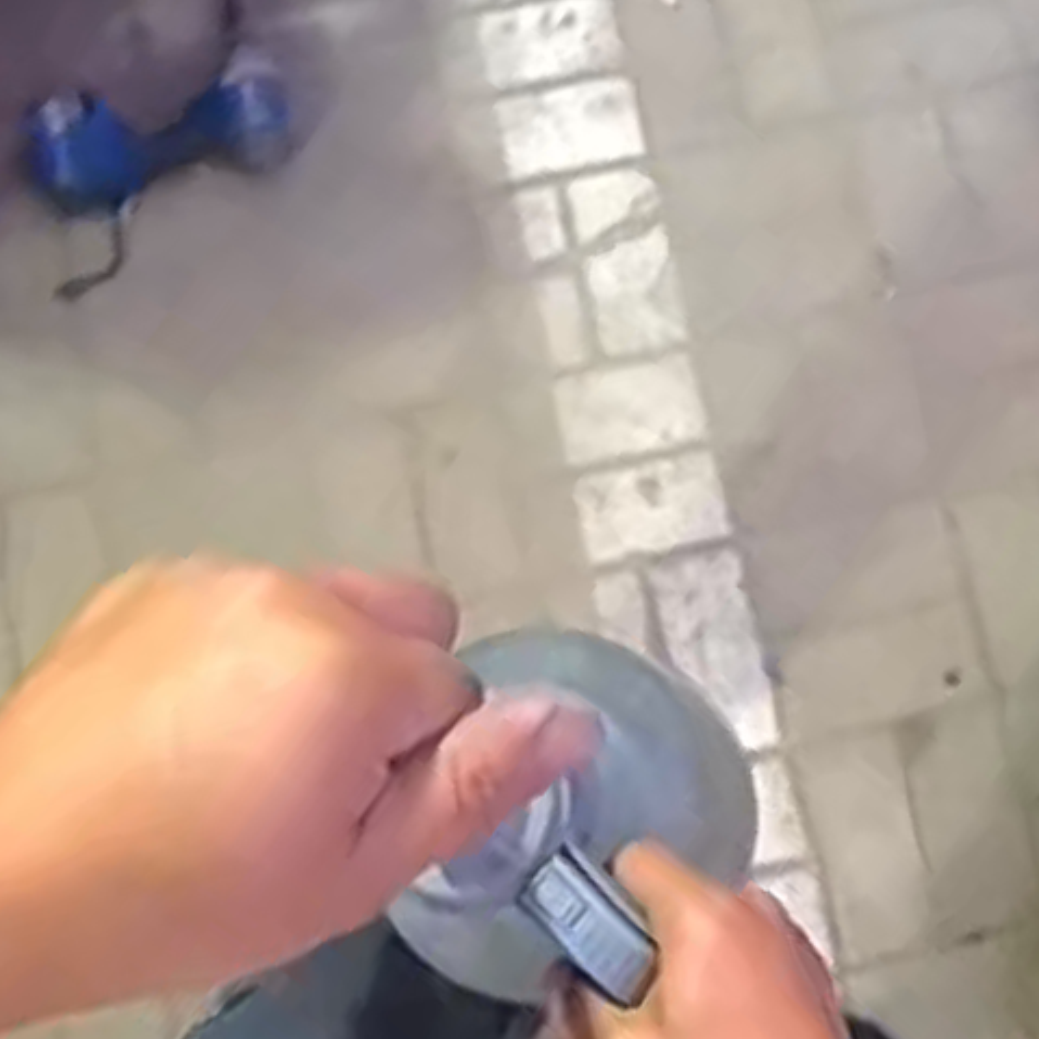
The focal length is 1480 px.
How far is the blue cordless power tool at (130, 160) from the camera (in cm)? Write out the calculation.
Edge pixels: (24, 168), (291, 110)
Real size across the line of sight ~ 27.3 cm
Apparent size = sqrt((291 - 24)**2 + (168 - 110)**2) = 273 px
Depth = focal length * real size / apparent size = 1480 * 27.3 / 273 = 148.0 cm
